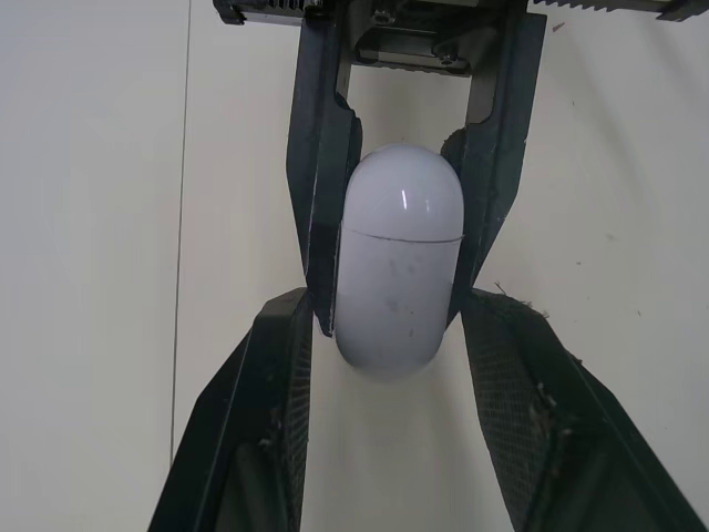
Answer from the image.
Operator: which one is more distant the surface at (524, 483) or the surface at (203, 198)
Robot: surface at (203, 198)
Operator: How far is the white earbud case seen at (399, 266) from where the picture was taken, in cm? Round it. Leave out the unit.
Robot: 8
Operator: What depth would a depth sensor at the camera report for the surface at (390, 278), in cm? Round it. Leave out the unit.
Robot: 8
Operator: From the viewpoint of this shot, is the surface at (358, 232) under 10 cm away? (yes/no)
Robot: Yes.
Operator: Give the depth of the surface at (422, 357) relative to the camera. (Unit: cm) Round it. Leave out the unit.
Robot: 9
